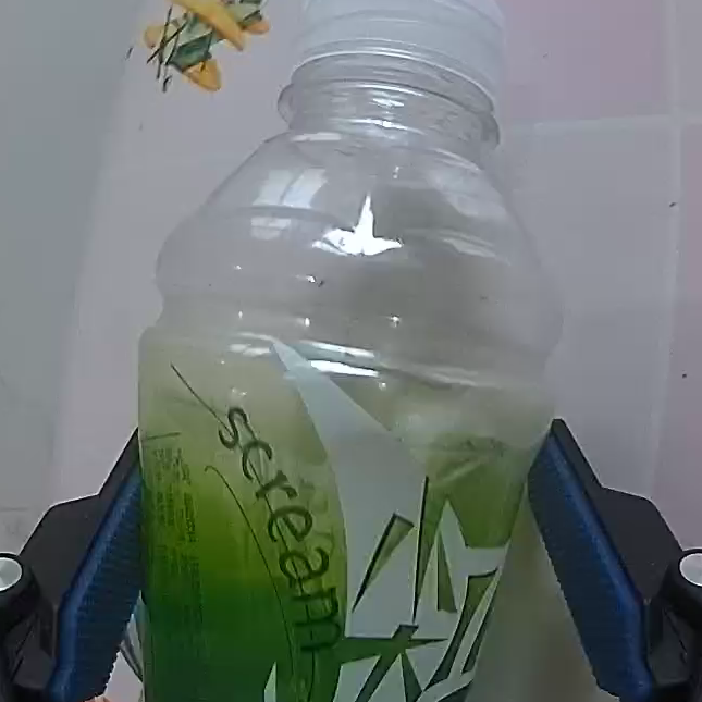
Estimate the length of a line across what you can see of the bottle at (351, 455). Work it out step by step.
Physical span ≈ 6.0 cm
Opposite edges: (140, 446), (529, 464)
Span in pixels = √((529 − 140)² + (464 − 446)²) = 389 px
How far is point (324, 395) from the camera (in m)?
0.088
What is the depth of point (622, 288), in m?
0.103
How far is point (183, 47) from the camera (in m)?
0.195
